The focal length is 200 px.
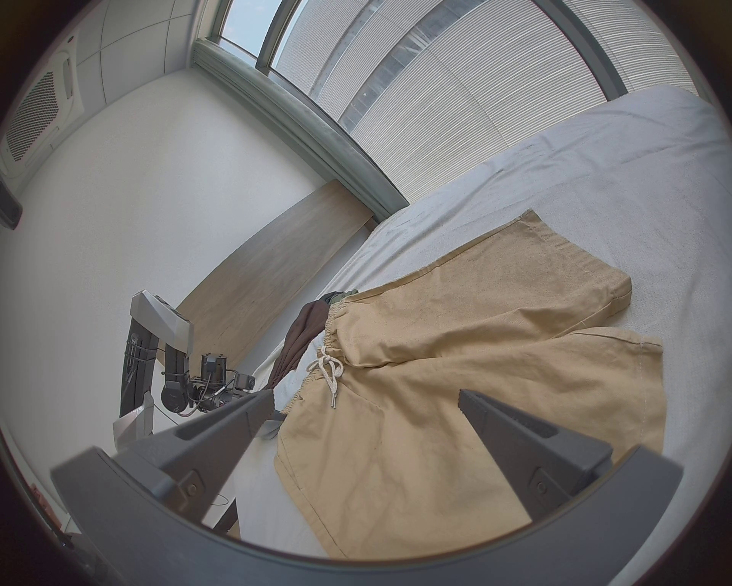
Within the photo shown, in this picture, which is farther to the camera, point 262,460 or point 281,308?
point 281,308

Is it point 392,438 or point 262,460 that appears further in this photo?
point 262,460

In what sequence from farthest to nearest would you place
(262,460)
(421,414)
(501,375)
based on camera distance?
(262,460)
(421,414)
(501,375)

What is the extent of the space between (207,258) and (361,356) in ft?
3.26

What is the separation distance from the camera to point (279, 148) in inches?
45.64

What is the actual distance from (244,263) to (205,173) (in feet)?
2.18

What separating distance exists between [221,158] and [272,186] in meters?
0.41

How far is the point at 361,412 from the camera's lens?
0.788ft

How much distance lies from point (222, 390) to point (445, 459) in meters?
0.40

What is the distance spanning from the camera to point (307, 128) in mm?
1015

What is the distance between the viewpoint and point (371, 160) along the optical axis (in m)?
1.17

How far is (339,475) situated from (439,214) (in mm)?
720

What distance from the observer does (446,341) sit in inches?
7.54

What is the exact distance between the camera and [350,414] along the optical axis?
0.824ft

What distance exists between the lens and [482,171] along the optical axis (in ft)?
2.09

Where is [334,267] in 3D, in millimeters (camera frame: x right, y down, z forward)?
(-188, -156, 1195)

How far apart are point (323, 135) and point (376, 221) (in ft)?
2.28

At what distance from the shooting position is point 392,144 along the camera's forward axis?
1.04 metres

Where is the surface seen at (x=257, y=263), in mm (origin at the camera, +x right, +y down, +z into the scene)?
(-550, -152, 929)

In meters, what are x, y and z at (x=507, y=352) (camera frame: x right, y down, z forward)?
(0.111, 0.046, 0.131)

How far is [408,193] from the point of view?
1207mm

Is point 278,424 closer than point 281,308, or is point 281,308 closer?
point 278,424

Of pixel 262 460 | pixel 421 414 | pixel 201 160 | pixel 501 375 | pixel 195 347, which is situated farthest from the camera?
pixel 201 160
